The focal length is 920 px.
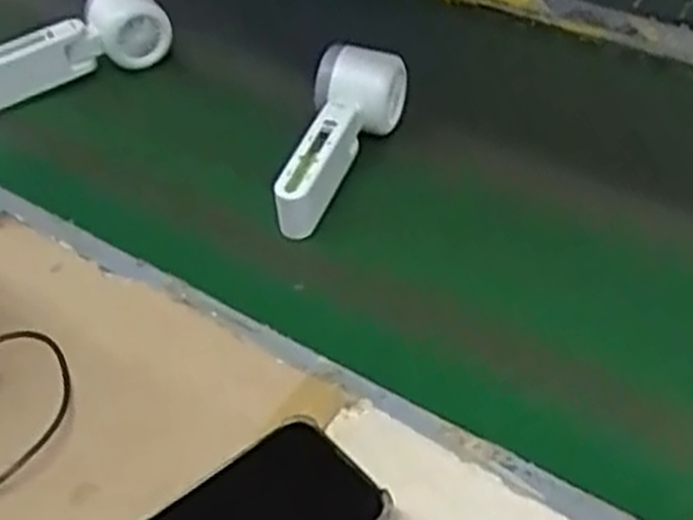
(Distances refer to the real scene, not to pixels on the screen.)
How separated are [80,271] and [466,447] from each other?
0.884ft

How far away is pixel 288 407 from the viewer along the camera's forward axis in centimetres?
48.6

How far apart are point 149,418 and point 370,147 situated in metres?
0.27

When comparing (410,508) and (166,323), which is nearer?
(410,508)

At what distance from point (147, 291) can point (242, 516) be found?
6.77 inches

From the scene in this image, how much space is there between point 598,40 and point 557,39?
0.04m

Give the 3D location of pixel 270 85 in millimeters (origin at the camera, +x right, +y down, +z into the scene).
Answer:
(-66, -152, 807)

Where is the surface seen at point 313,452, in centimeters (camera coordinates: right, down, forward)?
(-1.6, 9.6, 46.2)

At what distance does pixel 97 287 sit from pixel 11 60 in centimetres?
29.0

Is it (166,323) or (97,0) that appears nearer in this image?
(166,323)

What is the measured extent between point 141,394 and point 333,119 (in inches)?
9.53

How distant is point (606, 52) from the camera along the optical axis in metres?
0.78

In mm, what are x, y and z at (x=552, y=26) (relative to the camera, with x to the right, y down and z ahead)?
(187, -212, 831)

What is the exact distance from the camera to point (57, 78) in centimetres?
79.2

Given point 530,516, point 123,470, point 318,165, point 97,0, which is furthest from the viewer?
point 97,0

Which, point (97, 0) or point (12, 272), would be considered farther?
point (97, 0)

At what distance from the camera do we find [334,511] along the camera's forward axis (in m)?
0.44

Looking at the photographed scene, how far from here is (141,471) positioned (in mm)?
472

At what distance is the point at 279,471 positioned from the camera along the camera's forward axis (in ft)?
1.49

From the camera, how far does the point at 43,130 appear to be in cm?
78.4

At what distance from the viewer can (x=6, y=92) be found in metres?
0.80

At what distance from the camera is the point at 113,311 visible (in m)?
0.56

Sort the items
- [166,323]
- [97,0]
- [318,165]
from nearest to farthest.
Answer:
[166,323], [318,165], [97,0]
